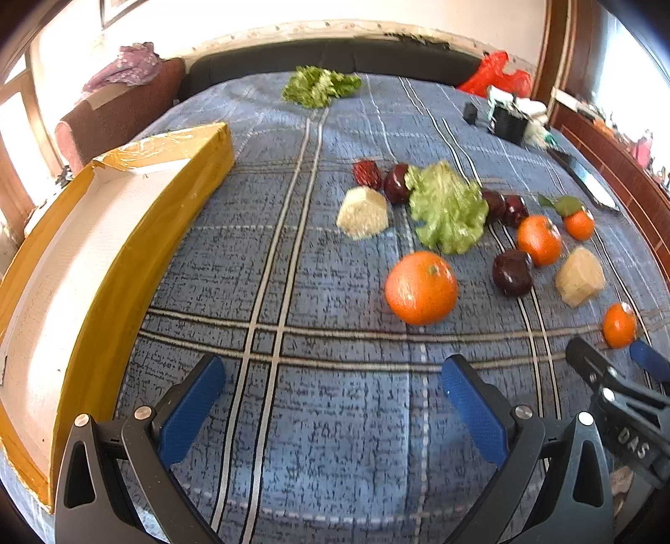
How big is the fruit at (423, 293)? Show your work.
True size ~ 3.4 cm
Edges: (405, 256), (437, 321)
Size in the image = sqrt((437 - 405)**2 + (321 - 256)**2) = 72 px
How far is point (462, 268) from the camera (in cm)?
14.6
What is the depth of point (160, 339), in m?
0.118
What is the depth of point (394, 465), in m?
0.086
